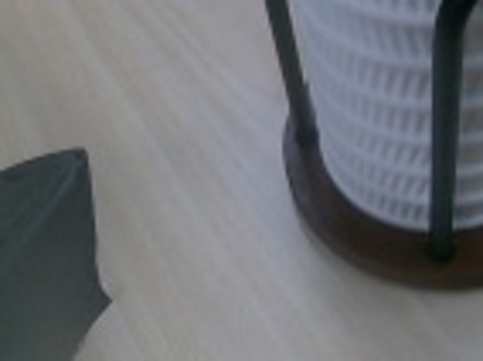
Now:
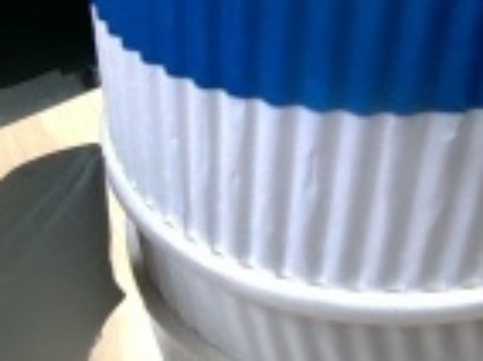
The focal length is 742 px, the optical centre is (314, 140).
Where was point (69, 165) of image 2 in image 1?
on the gripper
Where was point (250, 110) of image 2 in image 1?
out of view
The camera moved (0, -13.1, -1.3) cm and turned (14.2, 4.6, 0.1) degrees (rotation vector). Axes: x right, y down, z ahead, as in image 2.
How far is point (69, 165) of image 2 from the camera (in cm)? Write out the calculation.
Match in image 1: it moves with the camera, so can't triangulate
Depth by eye ≈ 8.7 cm
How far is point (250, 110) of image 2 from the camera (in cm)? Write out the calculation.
Match in image 1: out of view, so can't triangulate
Depth by eye ≈ 5.7 cm
